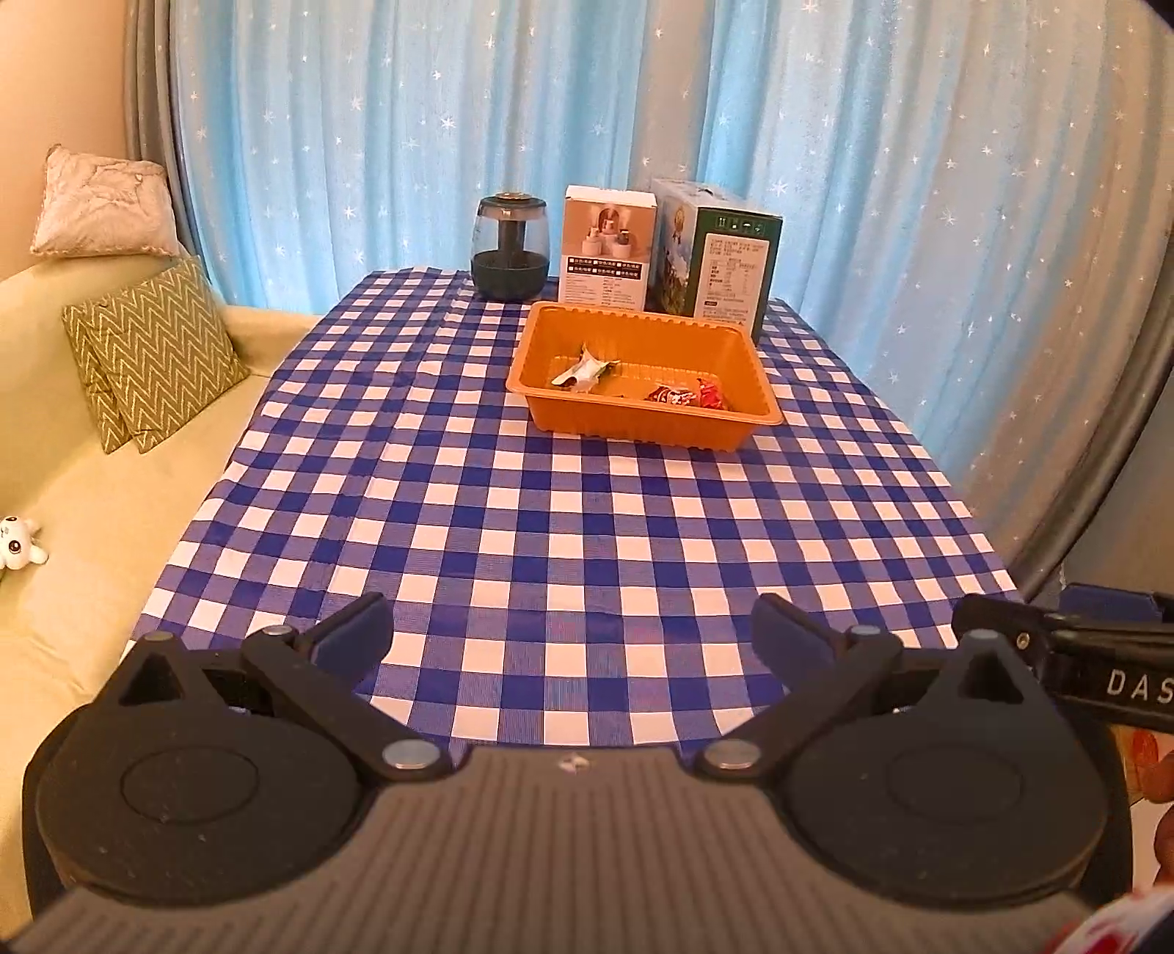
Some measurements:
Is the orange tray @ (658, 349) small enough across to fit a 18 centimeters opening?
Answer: No.
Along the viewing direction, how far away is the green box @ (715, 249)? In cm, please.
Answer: 68.6 centimeters.
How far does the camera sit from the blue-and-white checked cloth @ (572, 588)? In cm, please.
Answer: 41.6 centimeters.
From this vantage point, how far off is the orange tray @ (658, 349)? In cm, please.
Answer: 68.4 centimeters.
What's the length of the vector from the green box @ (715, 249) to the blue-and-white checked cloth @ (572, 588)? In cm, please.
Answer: 50.9 centimeters.
